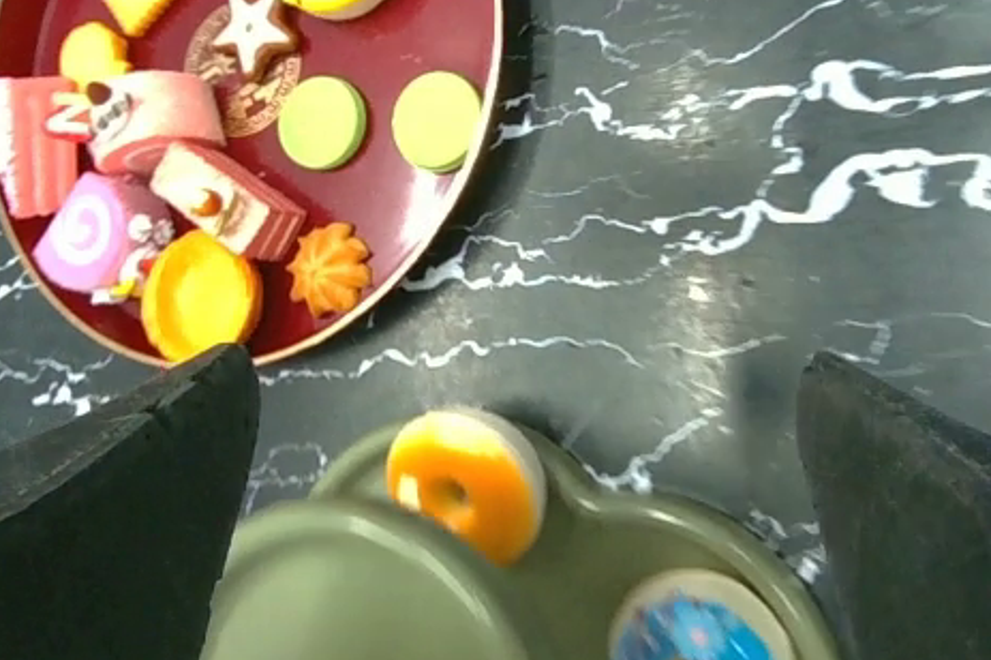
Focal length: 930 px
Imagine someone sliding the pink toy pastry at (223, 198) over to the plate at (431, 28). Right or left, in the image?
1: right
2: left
1: right
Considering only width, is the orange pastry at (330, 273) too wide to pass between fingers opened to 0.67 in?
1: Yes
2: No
1: Yes
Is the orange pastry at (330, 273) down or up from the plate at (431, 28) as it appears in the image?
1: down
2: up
1: down
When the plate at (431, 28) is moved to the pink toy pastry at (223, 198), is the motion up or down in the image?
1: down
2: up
1: down
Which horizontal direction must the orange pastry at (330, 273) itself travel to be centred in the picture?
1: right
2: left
1: right
